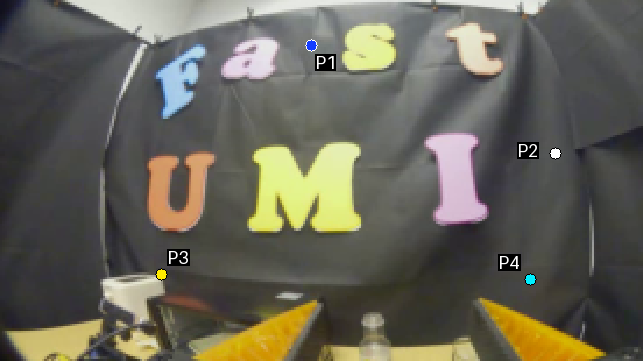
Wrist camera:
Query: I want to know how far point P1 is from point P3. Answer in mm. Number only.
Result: 1079
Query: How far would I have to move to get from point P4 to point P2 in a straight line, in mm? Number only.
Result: 458
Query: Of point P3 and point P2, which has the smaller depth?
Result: point P2
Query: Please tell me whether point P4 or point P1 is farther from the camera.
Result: point P1
